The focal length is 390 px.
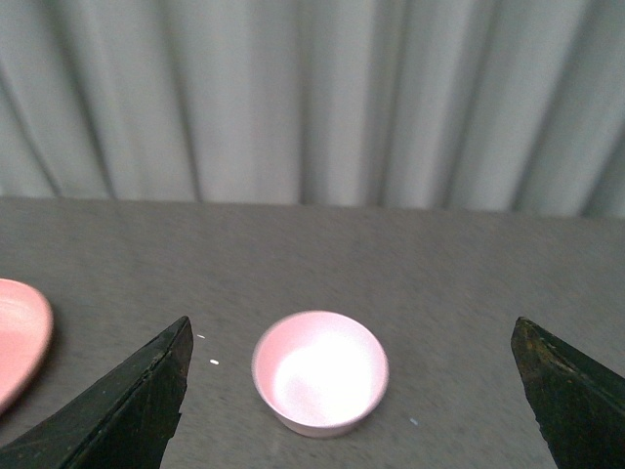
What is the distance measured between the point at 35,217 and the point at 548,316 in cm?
75.1

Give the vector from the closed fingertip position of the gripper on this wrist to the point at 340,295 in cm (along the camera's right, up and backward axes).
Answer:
(2.7, -4.9, -39.7)

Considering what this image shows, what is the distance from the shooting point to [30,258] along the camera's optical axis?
53.1cm

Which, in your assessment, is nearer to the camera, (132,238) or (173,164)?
(132,238)

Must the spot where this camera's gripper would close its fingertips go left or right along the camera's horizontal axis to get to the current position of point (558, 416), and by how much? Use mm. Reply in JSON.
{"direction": "right", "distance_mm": 45}

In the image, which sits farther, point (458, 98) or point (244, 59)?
point (458, 98)

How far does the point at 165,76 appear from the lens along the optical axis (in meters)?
0.526

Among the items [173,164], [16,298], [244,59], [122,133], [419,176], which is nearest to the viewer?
[16,298]

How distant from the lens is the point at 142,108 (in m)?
0.547

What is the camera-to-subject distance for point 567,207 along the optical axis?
0.664 m

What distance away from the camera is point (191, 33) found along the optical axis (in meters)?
0.508

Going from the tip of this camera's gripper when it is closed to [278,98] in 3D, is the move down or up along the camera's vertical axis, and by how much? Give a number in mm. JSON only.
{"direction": "up", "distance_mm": 226}

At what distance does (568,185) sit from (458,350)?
1.301 feet

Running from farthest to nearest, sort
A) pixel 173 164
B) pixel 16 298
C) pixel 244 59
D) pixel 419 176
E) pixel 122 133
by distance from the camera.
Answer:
pixel 419 176 > pixel 173 164 > pixel 122 133 > pixel 244 59 > pixel 16 298

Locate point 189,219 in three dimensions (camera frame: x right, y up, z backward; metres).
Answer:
(-0.195, 0.032, -0.617)

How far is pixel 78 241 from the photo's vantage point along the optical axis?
56.4 cm

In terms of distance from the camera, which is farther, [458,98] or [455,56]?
[458,98]

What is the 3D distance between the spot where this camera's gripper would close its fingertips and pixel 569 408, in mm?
51

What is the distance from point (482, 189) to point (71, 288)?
0.653m

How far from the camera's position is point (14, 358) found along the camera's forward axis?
400 millimetres

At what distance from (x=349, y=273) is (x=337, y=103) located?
254 mm

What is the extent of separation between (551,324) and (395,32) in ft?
1.432

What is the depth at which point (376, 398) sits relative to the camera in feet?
1.112

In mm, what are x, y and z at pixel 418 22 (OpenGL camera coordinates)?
(147, 301, -537)

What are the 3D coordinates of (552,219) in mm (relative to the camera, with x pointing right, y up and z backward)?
(405, 34, -654)

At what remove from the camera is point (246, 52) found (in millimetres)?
515

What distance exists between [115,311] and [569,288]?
1.915ft
